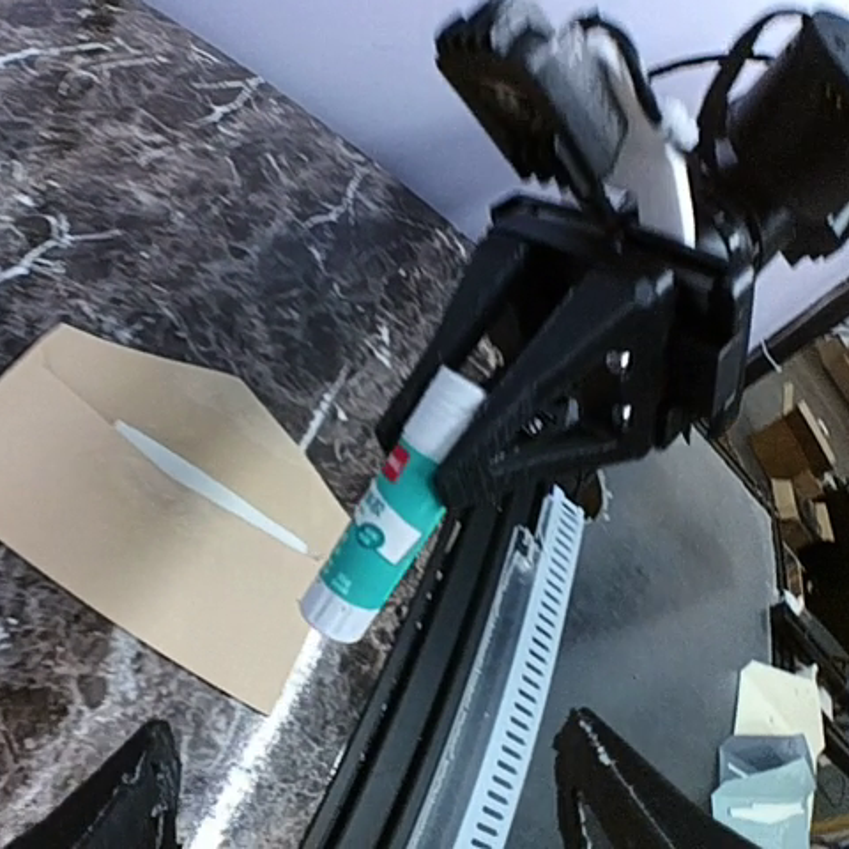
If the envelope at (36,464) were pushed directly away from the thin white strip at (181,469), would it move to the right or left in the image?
left
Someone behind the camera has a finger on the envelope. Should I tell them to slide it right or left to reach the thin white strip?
right
